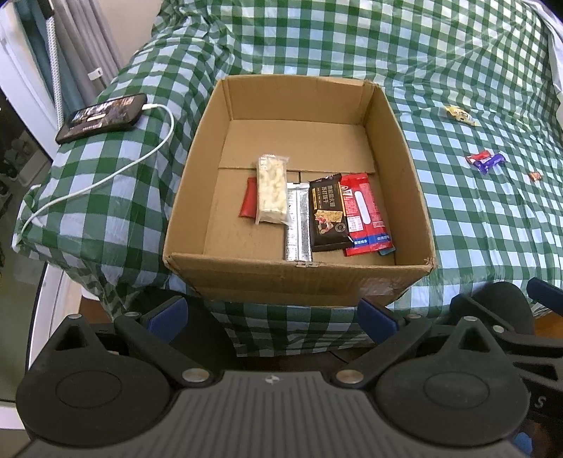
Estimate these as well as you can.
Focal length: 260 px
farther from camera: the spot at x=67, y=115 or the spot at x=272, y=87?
the spot at x=67, y=115
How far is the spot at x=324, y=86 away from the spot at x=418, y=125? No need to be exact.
26 cm
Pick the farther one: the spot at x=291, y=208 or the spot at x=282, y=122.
the spot at x=282, y=122
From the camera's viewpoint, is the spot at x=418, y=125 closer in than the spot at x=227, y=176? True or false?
false
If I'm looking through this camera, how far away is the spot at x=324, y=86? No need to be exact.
39 cm
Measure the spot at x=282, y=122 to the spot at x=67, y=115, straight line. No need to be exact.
69 cm
